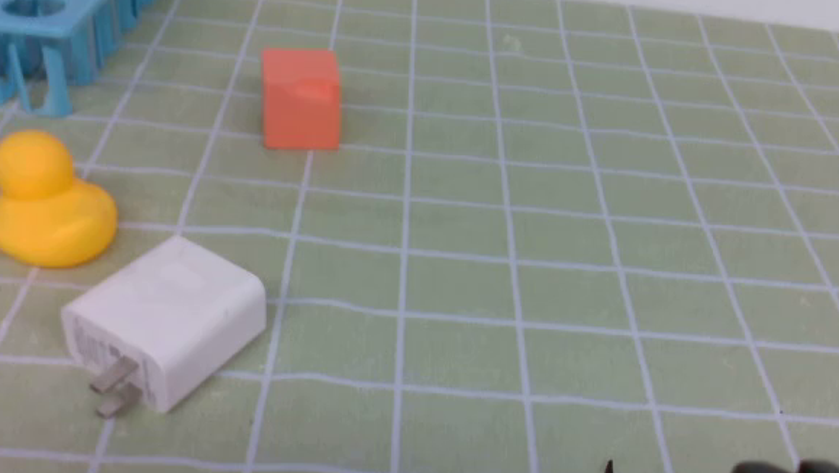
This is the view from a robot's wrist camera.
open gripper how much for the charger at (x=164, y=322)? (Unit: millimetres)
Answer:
66 millimetres
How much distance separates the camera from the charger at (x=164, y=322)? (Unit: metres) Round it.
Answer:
0.30 metres
